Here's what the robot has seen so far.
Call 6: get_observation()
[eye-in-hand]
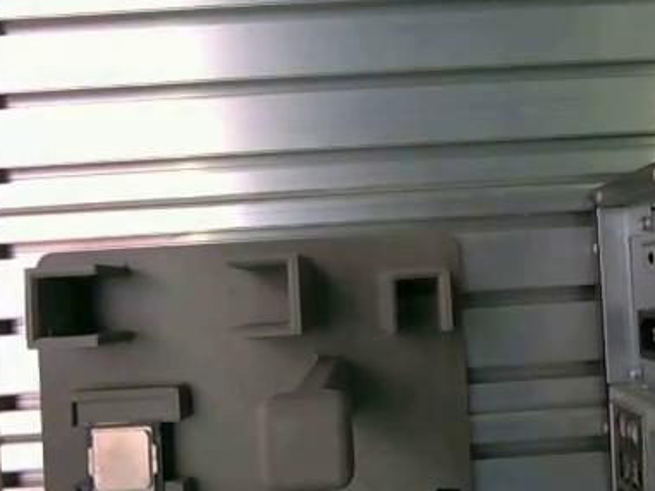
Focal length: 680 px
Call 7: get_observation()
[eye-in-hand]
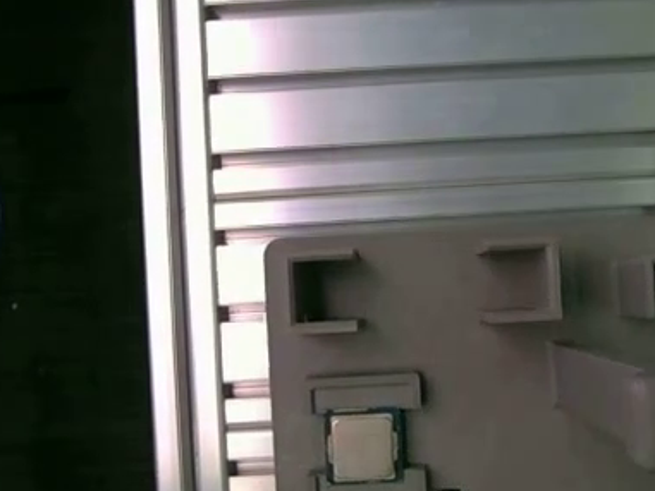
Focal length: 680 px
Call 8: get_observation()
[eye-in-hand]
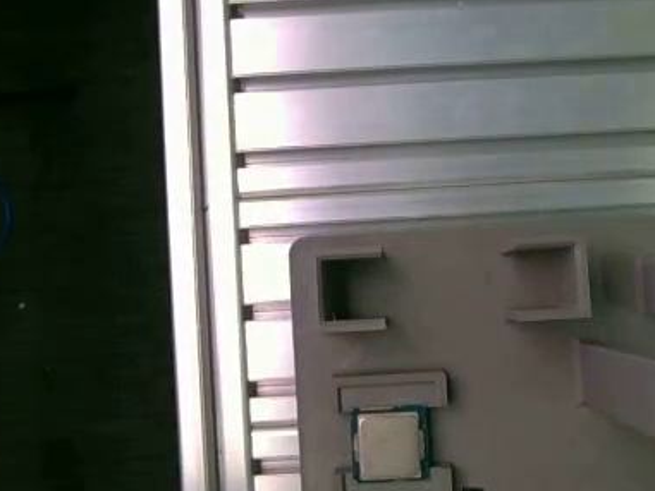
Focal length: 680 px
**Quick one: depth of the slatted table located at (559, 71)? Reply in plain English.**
354 millimeters.

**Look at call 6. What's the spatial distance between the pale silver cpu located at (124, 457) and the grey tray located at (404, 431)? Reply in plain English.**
About 140 millimeters, straight-line.

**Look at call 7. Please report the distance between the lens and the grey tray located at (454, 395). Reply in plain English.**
The grey tray located at (454, 395) sits about 341 millimeters away.

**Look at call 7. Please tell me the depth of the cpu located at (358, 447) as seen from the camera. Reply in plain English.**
Roughly 330 millimeters.

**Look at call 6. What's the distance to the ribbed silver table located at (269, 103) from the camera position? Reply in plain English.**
Its depth is about 369 millimeters.

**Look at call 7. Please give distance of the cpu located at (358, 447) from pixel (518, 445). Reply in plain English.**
I get 82 millimeters.

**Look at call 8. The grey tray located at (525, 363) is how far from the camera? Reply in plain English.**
I'd say 339 millimeters.

